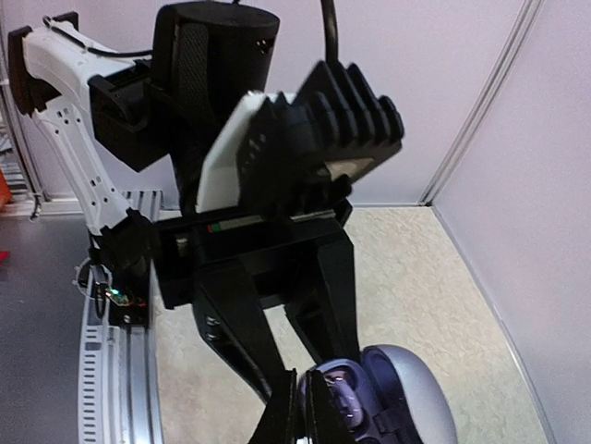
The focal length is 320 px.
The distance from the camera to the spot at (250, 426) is 383 mm.
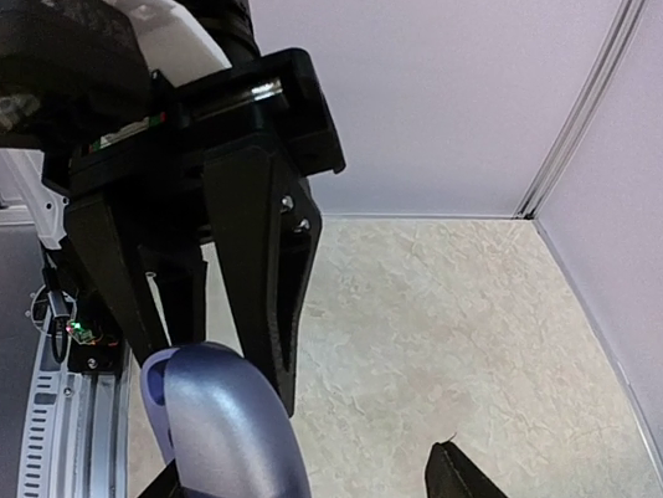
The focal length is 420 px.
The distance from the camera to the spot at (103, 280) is 114 mm.
